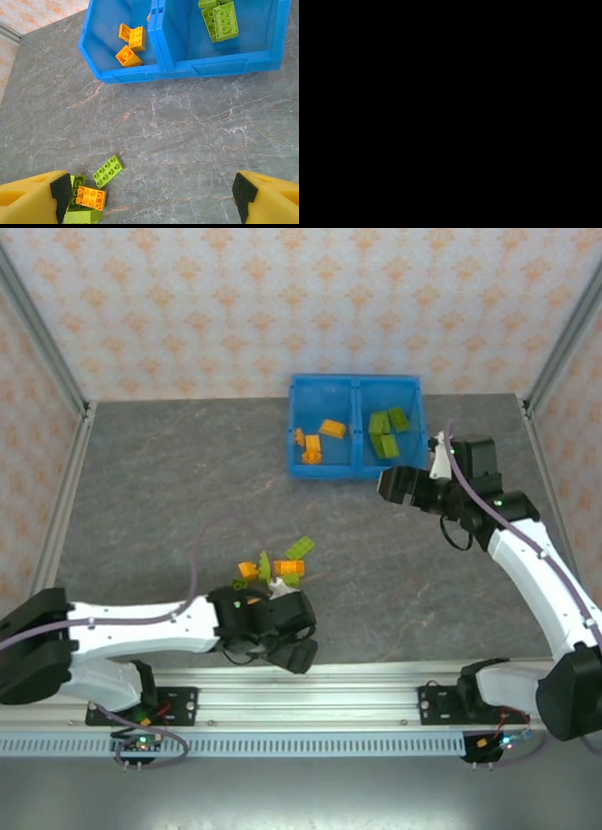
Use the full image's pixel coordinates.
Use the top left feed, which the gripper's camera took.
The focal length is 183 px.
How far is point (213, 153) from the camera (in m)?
0.278
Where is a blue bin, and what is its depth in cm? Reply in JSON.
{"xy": [140, 75], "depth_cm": 32.6}
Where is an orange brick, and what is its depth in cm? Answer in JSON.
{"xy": [91, 197], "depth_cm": 33.3}
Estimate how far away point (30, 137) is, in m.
0.502
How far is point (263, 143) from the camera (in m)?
0.252
